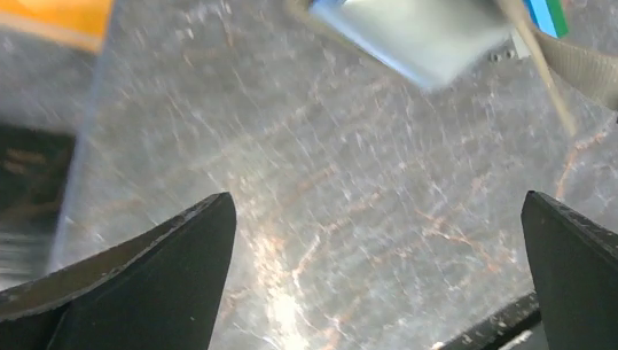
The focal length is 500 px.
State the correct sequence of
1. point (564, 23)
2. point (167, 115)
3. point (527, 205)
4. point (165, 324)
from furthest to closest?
point (564, 23)
point (167, 115)
point (527, 205)
point (165, 324)

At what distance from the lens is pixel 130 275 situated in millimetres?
95

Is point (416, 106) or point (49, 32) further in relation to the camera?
point (416, 106)

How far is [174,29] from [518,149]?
318mm

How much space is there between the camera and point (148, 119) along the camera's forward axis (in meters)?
0.326

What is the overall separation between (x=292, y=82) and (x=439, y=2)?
0.610ft

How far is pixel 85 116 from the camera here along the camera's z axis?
313 millimetres

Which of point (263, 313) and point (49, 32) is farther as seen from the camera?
point (263, 313)

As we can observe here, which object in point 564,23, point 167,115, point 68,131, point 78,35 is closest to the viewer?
point 78,35

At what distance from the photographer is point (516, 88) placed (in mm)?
449

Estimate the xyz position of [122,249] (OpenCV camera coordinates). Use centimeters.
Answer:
(-3.7, 1.5, 10.9)

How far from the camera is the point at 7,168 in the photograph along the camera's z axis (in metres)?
0.267

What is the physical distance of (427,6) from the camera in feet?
0.616

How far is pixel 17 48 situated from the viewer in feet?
0.981

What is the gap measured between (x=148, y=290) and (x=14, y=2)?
9.30 inches

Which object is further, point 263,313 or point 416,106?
point 416,106

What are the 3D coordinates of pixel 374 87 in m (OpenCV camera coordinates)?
(0.052, -0.069, 0.388)

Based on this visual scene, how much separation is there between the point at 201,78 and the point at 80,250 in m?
0.126

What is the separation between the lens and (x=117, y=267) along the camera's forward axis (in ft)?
0.321

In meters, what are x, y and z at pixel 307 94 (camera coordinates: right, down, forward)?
(0.000, -0.059, 0.367)

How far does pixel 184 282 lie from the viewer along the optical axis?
11.8 cm

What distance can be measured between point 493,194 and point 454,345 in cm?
13.7

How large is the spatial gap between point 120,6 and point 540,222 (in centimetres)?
28.5
